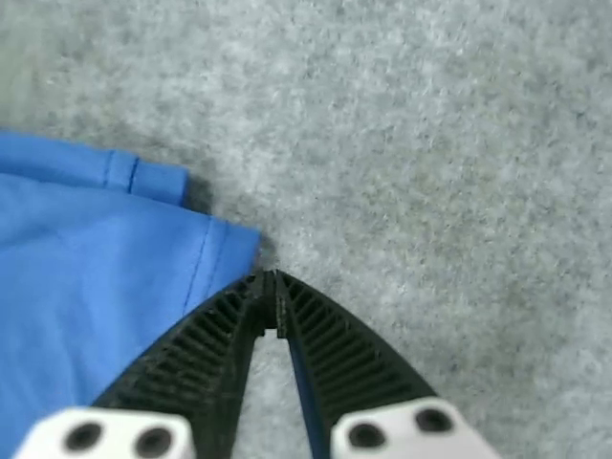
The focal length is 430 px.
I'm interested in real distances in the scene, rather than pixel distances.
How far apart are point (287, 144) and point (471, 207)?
0.232 feet

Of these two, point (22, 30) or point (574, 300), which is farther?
point (574, 300)

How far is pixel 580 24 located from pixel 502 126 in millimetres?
42

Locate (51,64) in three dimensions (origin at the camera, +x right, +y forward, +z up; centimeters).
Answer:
(-7.8, 13.7, 5.0)

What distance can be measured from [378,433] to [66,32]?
0.464 feet

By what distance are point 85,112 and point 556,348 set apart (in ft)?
0.629

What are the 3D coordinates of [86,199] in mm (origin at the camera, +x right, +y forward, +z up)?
(-63, 128, 7)

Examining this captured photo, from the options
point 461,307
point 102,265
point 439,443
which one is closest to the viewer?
point 439,443

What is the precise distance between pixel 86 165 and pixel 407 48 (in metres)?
0.108

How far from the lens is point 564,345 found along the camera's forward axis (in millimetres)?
171

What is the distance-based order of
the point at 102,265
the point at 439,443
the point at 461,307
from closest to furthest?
the point at 439,443
the point at 102,265
the point at 461,307

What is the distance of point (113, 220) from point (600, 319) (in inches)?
7.11

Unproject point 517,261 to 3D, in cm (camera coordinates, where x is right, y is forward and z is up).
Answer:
(8.1, 16.3, -1.4)

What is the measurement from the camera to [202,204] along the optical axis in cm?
15.0

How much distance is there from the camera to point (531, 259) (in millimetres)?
163

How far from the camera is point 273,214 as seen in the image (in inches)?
5.97

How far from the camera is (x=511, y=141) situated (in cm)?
15.3

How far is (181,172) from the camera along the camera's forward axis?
0.138m

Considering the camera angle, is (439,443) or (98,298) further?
(98,298)

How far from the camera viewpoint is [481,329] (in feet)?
0.547

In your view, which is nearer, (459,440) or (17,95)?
(459,440)

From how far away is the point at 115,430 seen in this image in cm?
7.3

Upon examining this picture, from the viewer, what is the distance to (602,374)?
0.572 feet
